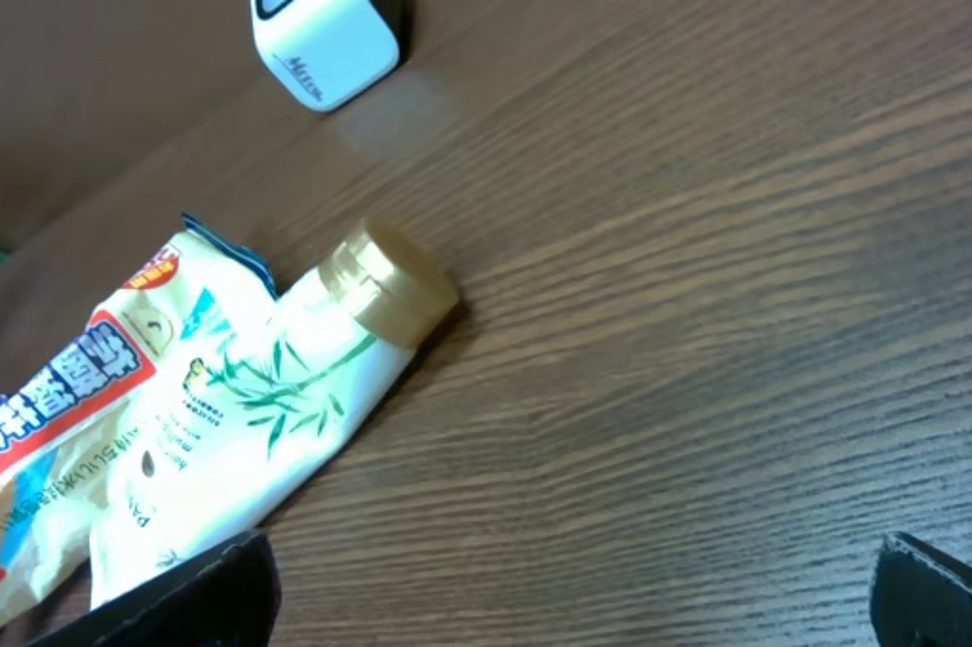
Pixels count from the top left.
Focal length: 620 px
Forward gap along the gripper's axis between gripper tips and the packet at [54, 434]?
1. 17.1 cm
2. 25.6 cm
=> 1. 17.1 cm
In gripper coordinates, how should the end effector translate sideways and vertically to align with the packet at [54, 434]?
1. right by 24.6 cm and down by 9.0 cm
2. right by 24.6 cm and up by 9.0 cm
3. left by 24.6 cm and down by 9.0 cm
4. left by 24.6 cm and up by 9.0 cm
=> 3. left by 24.6 cm and down by 9.0 cm
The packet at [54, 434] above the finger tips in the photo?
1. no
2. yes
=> 2. yes
